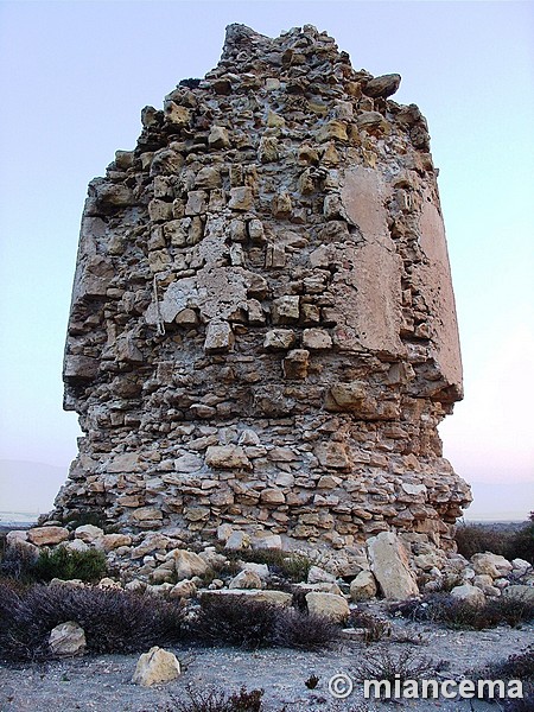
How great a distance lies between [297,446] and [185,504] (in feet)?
4.39

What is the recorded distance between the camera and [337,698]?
11.4 ft

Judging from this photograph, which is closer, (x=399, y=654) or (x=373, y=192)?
(x=399, y=654)

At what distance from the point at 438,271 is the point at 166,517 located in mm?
4587

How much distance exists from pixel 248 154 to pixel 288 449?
12.0 ft

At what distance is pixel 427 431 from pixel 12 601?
18.3ft

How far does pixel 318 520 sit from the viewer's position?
720 centimetres

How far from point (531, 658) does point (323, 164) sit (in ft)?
19.8

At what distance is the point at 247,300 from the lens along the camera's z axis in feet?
25.7

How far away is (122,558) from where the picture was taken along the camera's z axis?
21.7 feet

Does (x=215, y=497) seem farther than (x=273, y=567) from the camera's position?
Yes

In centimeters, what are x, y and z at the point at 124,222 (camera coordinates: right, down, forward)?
(-194, -181, 949)

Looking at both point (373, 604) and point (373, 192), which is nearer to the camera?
point (373, 604)

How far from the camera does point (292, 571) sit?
6121 millimetres

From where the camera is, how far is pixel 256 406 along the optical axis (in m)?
7.78

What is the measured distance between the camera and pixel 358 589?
586cm

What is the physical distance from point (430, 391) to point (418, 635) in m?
4.21

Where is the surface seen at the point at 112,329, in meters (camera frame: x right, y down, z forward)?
(-2.00, -0.35, 9.07)

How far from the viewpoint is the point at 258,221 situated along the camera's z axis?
804cm

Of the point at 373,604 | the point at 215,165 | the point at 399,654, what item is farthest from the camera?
the point at 215,165

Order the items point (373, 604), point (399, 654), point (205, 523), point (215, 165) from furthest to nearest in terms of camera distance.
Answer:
point (215, 165), point (205, 523), point (373, 604), point (399, 654)

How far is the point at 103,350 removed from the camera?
29.8 ft

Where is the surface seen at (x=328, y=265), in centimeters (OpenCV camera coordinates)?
(69, -103, 797)
